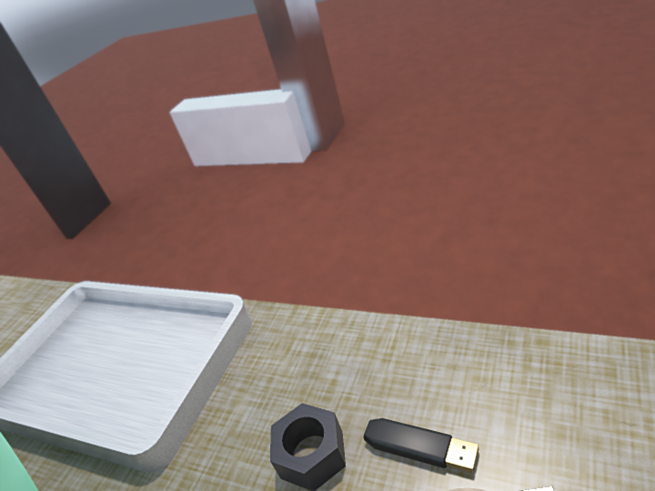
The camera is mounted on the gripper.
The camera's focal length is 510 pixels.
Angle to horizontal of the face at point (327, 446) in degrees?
1°
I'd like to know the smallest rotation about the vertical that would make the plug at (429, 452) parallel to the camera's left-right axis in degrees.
24°
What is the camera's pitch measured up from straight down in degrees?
54°
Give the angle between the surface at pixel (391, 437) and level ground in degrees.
0°
